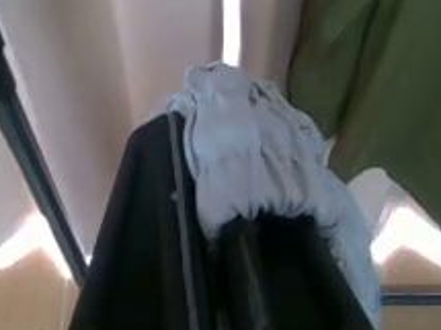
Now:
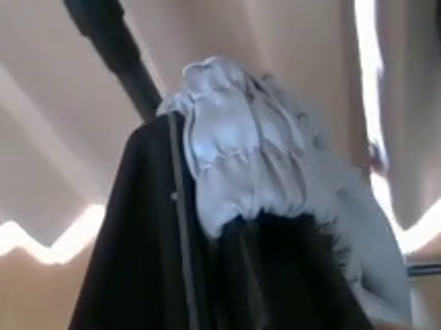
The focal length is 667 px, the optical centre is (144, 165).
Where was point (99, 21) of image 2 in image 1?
out of view
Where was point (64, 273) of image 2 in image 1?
out of view
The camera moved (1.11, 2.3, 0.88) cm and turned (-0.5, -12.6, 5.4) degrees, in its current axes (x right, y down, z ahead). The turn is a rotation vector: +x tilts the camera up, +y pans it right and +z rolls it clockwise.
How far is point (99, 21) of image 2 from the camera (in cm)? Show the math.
Match in image 1: out of view, so can't triangulate
Depth by eye: about 44.6 cm
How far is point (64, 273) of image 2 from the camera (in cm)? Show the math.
Match in image 1: out of view, so can't triangulate
Depth by eye: about 131.3 cm
